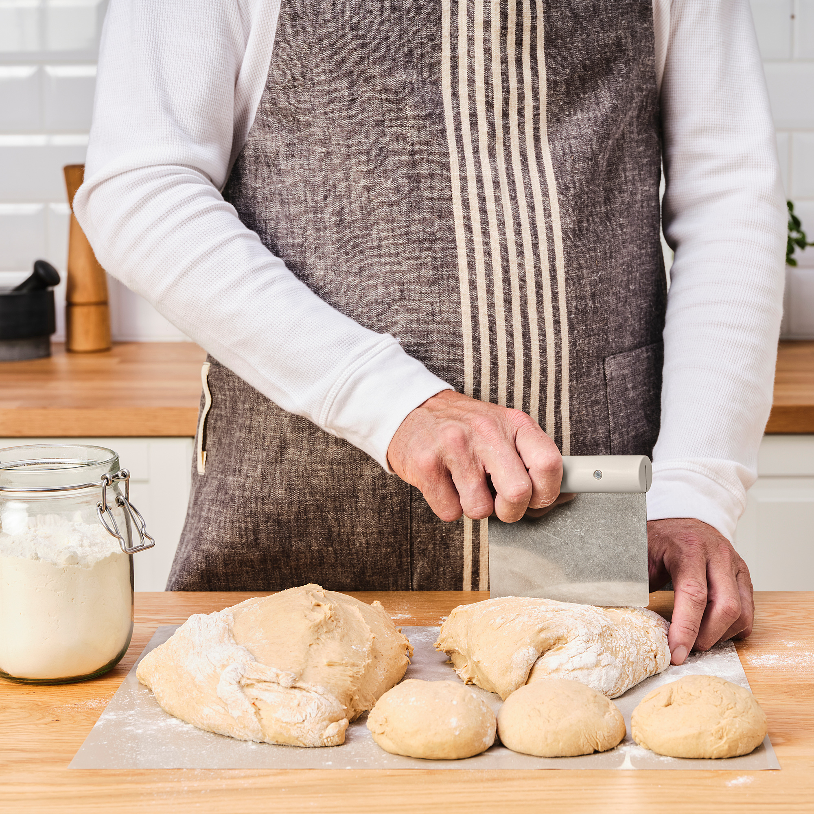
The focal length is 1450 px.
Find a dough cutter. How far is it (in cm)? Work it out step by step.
Pixel: (580, 538)
Endpoints: (492, 595), (652, 478)
Size in the image = sqrt((652 - 492)**2 + (595 - 478)**2) = 198 px
True size ~ 18.1 cm
Depth = focal length * true size / size in the image = 1450 * 18.1 / 198 = 132.6 cm
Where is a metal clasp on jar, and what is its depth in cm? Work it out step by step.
Pixel: (127, 508)
Endpoints: (106, 473), (137, 550)
Size in the image = sqrt((137 - 106)**2 + (550 - 473)**2) = 83 px
True size ~ 7.3 cm
Depth = focal length * true size / size in the image = 1450 * 7.3 / 83 = 127.5 cm
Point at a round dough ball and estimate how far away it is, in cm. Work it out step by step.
Pixel: (699, 719)
Endpoints: (631, 719), (764, 719)
Size in the image = 764 - 631 = 133 px
True size ~ 10.5 cm
Depth = focal length * true size / size in the image = 1450 * 10.5 / 133 = 114.5 cm
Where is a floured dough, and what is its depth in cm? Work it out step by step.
Pixel: (280, 667)
Endpoints: (143, 682), (412, 650)
Size in the image = sqrt((412 - 143)**2 + (682 - 650)**2) = 271 px
True size ~ 22.7 cm
Depth = focal length * true size / size in the image = 1450 * 22.7 / 271 = 121.5 cm
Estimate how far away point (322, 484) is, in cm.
160.1
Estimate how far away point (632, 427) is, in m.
1.64
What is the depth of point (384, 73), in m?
1.53
